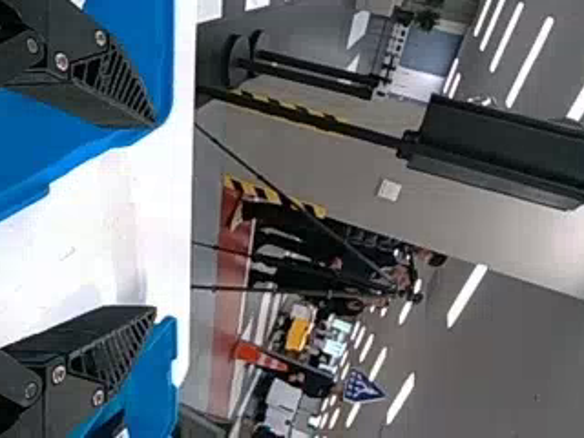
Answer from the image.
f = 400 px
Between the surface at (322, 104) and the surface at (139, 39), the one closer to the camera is the surface at (139, 39).
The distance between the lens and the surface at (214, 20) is 210 centimeters.
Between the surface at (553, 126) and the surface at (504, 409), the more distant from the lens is the surface at (504, 409).
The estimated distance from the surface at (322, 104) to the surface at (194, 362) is 255 centimeters.
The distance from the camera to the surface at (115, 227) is 50 centimeters.
